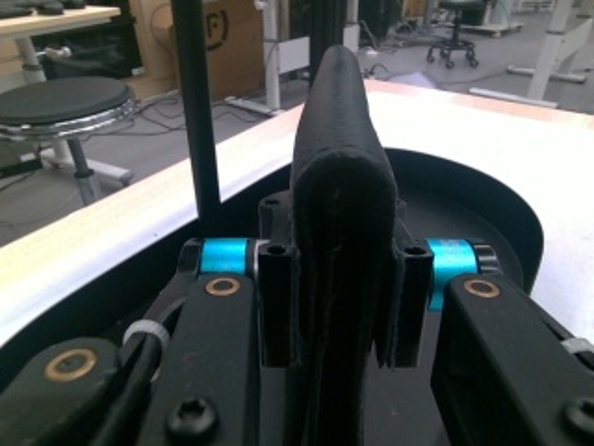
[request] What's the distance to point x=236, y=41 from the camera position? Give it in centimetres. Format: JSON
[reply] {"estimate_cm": 229.9}
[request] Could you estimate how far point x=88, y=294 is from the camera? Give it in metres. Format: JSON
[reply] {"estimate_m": 0.172}
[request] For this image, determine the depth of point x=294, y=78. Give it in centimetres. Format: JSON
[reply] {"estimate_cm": 253.1}
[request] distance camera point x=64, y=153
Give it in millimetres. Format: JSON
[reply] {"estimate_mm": 1677}
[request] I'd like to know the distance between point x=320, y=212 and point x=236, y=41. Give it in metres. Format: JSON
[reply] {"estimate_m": 2.480}
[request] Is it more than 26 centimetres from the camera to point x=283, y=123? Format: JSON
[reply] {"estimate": true}
